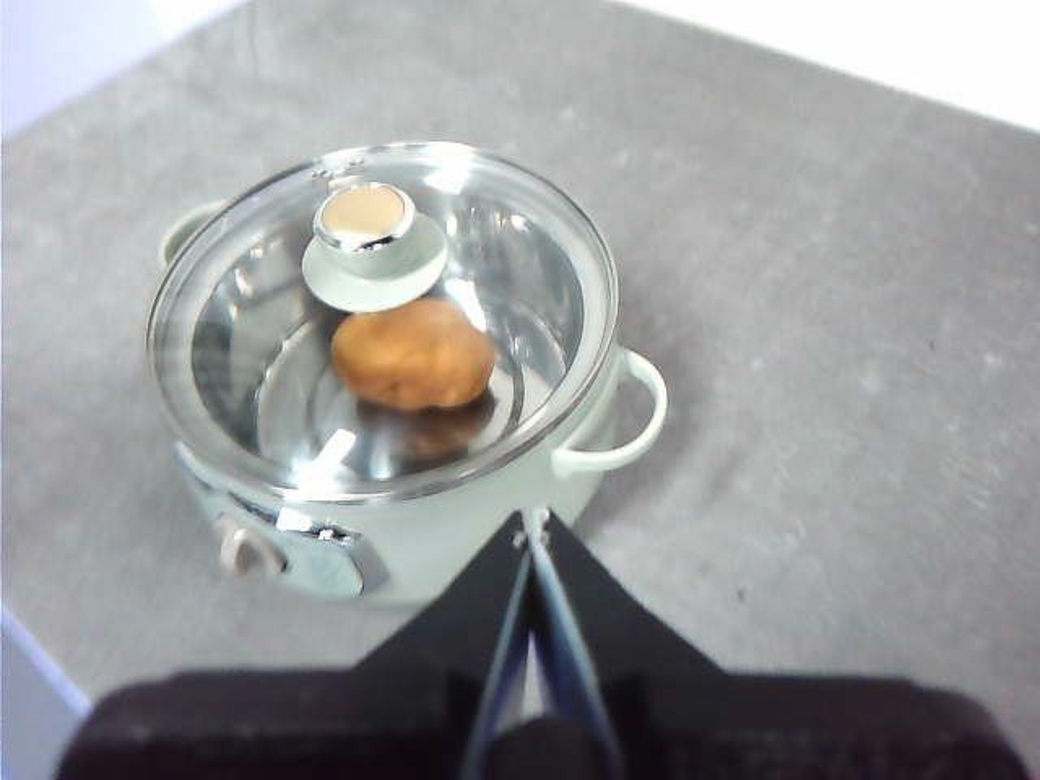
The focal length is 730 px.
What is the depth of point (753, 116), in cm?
67.6
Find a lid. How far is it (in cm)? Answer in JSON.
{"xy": [257, 402], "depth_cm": 44.6}
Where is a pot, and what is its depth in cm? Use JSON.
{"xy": [337, 494], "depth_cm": 31.5}
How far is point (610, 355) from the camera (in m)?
0.36
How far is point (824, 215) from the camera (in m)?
0.60
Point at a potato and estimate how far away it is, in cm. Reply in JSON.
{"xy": [413, 356], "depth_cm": 40.0}
